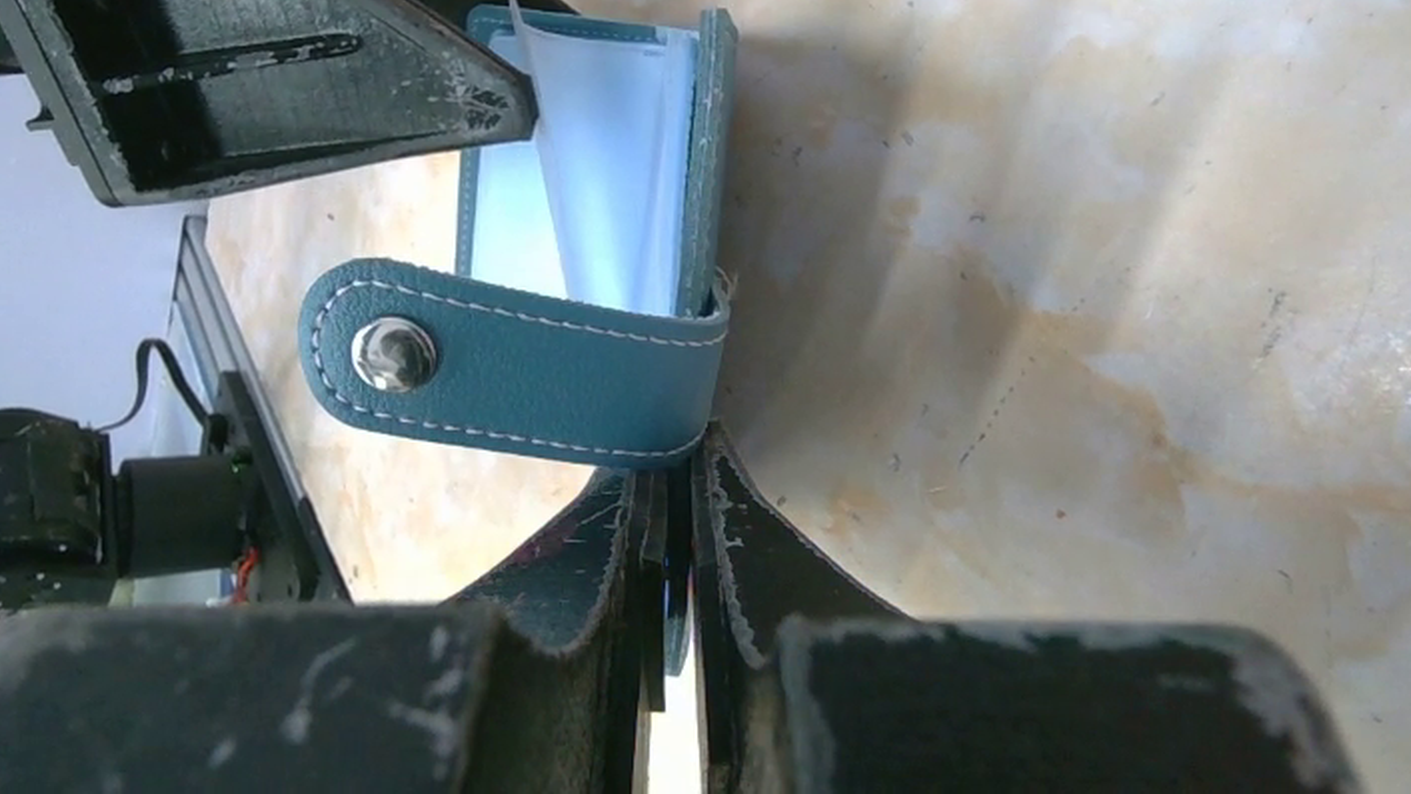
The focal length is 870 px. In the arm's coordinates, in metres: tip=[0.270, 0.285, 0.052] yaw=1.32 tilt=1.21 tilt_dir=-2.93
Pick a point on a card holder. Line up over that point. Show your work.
Card holder: pixel (544, 353)
Spot straight below the gripper: (830, 437)
Gap right in the picture ~ 0.022 m, after correcting for the viewing angle (in raw pixels, the point is left of the landing spot)
Gap up in the picture ~ 0.011 m
Picture right, in the arm's axes = (cos(yaw), sin(yaw)) = (cos(1.32), sin(1.32)) = (0.248, 0.969)
Picture up, in the arm's axes = (-sin(yaw), cos(yaw)) = (-0.969, 0.248)
Move = gap right * picture right + gap up * picture up = 0.022 * (0.248, 0.969) + 0.011 * (-0.969, 0.248) = (-0.005, 0.024) m
Goal = tip + move = (0.270, 0.285) + (-0.005, 0.024) = (0.265, 0.309) m
Length of the move = sqrt((-0.005)**2 + 0.024**2) = 0.025 m
Already lined up (within 0.02 m)? 0.025 >= 0.02, so no
